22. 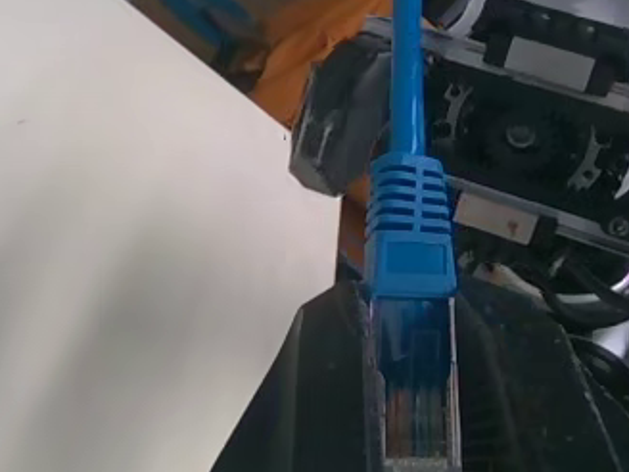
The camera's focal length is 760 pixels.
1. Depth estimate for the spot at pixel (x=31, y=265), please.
31.4cm or so.
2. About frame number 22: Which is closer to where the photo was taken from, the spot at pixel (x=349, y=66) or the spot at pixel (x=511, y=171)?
The spot at pixel (x=349, y=66), by the look of it.
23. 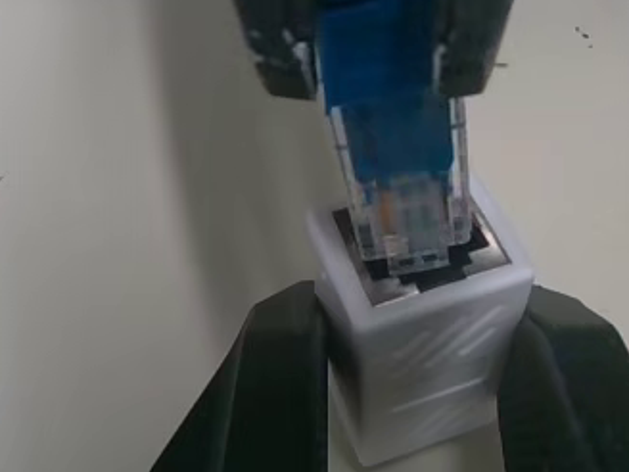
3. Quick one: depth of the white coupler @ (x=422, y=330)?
Approximately 7.9cm.
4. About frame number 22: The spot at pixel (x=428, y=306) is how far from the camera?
Its depth is about 9.4cm.
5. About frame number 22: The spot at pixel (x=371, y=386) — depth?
Estimated at 7.4cm.
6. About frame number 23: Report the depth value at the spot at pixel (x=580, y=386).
About 7.0cm.
